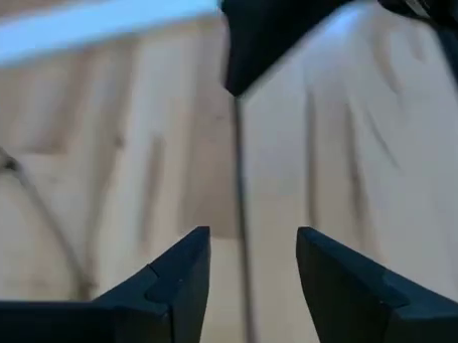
remaining gripper advance to the strip at (239, 191)? Answer in cm. Answer in JSON.
=> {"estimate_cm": 12.4}
